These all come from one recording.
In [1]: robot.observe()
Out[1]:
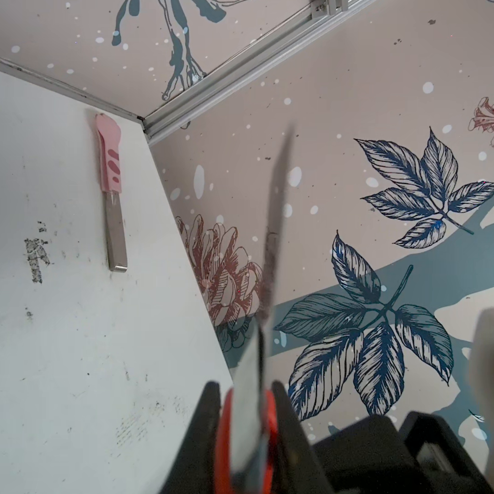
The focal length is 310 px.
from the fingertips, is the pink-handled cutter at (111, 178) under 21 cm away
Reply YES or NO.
NO
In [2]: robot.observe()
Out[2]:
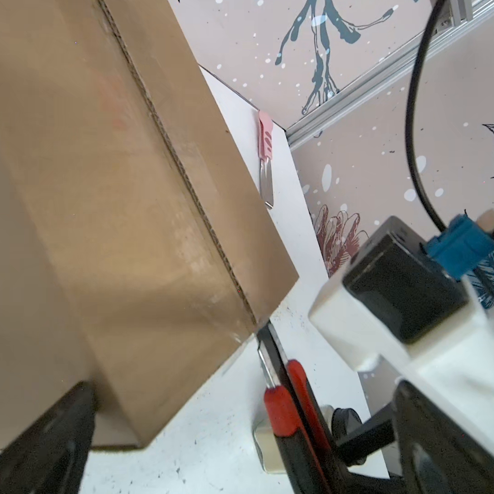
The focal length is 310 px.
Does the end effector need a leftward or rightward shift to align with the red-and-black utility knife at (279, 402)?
right
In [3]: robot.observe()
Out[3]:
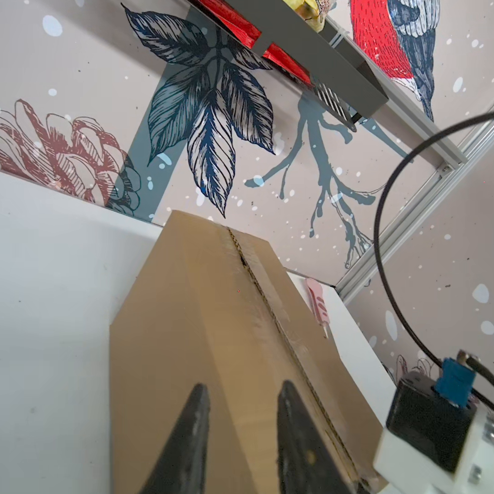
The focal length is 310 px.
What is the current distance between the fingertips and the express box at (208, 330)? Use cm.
12.1 cm
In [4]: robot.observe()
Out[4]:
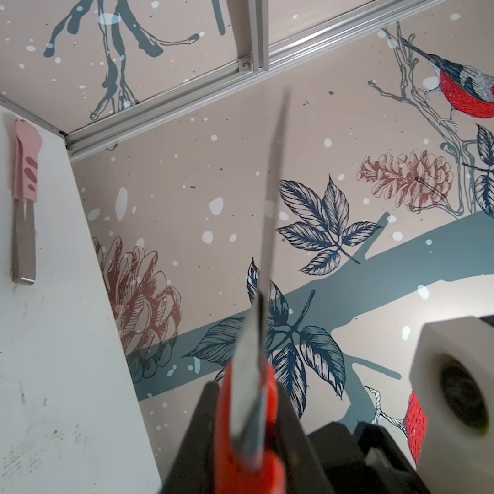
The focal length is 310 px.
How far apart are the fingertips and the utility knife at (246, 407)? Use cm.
3.0 cm
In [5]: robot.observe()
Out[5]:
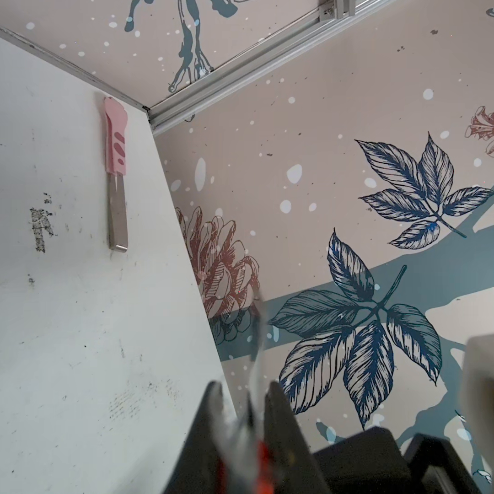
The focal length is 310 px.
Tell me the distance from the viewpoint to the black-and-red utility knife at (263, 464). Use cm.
7.6 cm
